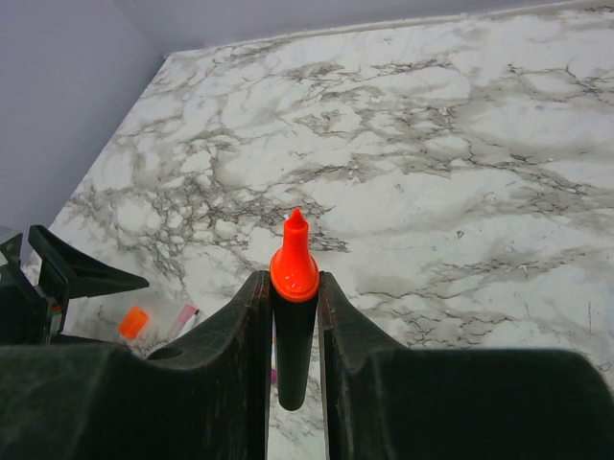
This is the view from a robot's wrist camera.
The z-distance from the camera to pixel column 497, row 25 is 0.432 metres.
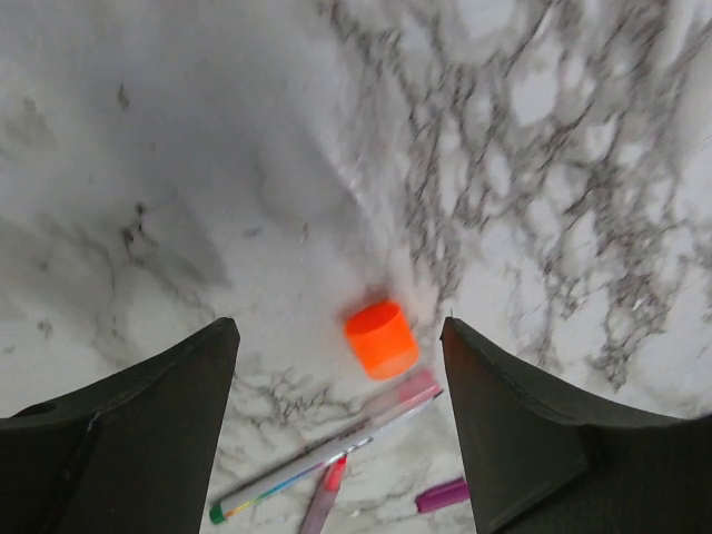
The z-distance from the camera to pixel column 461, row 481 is 0.307 metres.
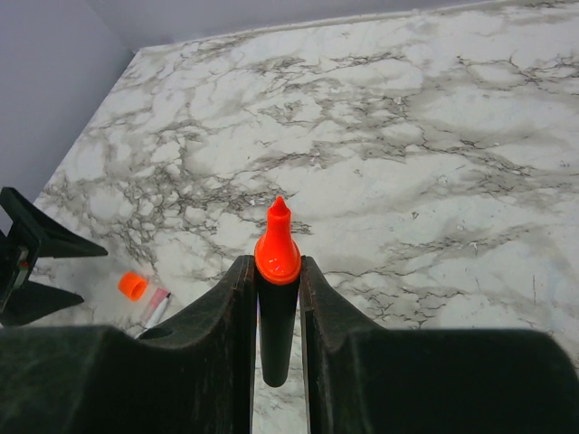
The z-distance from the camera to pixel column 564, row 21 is 0.370 metres.
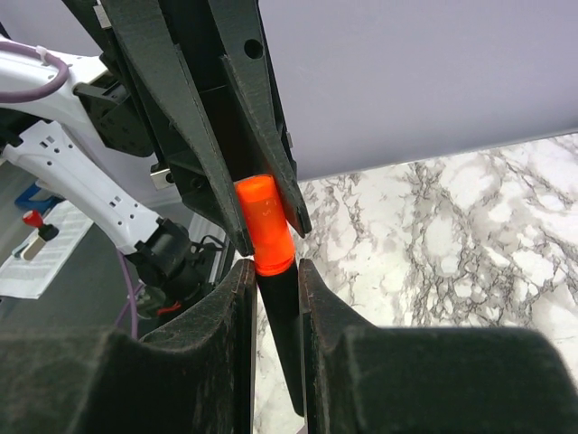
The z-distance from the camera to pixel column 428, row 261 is 0.519 metres.
